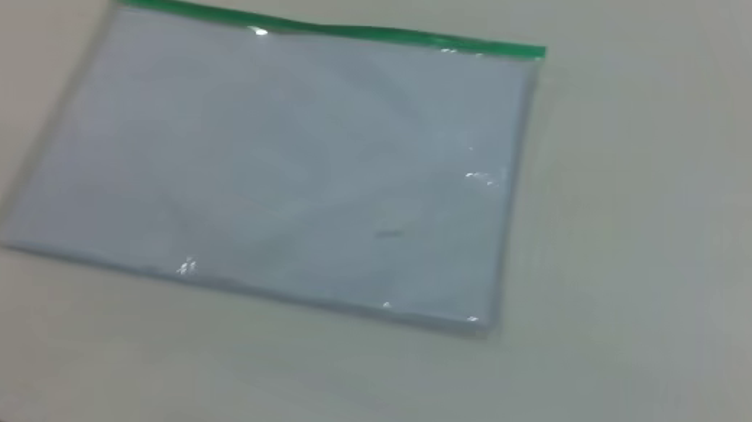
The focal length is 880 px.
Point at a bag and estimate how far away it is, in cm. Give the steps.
Position in the image: (274, 161)
Endpoints: (56, 110), (513, 192)
Span in pixels = sqrt((513 - 56)^2 + (192 - 110)^2) = 464 px
Physical span: about 31.3 cm
Distance from the camera = focal length * physical span / span in pixels = 880 * 31.3 / 464 = 59.4 cm
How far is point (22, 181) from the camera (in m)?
0.566
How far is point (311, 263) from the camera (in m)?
0.549
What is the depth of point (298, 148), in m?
0.596
